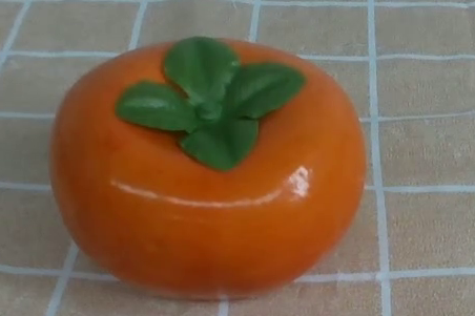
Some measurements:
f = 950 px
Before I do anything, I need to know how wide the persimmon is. Probably around 8.7 cm.
